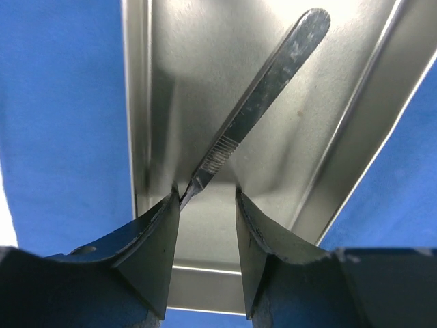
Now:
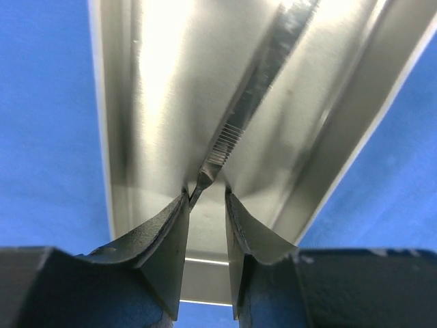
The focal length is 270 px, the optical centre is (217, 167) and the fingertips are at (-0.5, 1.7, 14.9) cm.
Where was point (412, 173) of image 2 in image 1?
[422, 184]
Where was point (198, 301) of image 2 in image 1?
[203, 310]
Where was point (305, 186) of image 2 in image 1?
[325, 187]
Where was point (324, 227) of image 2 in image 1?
[337, 238]
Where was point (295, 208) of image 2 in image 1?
[315, 209]
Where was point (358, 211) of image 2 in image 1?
[370, 221]
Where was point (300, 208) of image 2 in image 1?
[320, 209]
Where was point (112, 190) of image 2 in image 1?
[135, 196]
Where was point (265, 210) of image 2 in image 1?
[281, 210]
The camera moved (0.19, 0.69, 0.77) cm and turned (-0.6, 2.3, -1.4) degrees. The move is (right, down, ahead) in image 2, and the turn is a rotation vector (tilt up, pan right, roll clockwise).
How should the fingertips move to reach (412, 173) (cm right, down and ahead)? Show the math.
Same point in image 1: (422, 184)
Lens distortion: small
With the camera's turn undone = (422, 184) rotated by (0.6, -2.3, 1.4) degrees = (405, 185)
Shift in y = 185 - 173 = 12 px
Pixels from centre = 185 - 167 = 18 px
Depth = (focal length * move down - pixels from centre * move ahead) / shift = (270 * 0.69 - 18 * 0.77) / 12 = (186.3 - 13.86) / 12 = 172.44 / 12 = 14.4 cm
Right of the camera ≈ 10.6 cm
Down from the camera ≈ 0.3 cm
From the fingertips = (right, down, depth) - fingertips = (10.6, 0.3, 14.4) - (-0.5, 1.7, 14.9) = (11.1, -1.4, -0.5) cm
Would the fingertips close on that exact spot? no
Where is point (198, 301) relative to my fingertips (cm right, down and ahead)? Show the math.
Same point in image 1: (203, 310)
Lens distortion: small
With the camera's turn undone = (203, 310) rotated by (0.6, -2.3, 1.4) degrees = (189, 306)
Shift in x = 189 - 198 = -9 px, too small to triangulate
Depth by eye ≈ 16.7 cm
Right of the camera = (x - centre x) * depth / focal length = (198 - 217) * 16.7 / 270 = -1.2 cm
Down from the camera = (y - centre y) * depth / focal length = (301 - 167) * 16.7 / 270 = 8.3 cm
From the fingertips = (right, down, depth) - fingertips = (-1.2, 8.3, 16.7) - (-0.5, 1.7, 14.9) = (-0.7, 6.6, 1.8) cm
Would the fingertips close on that exact spot? no
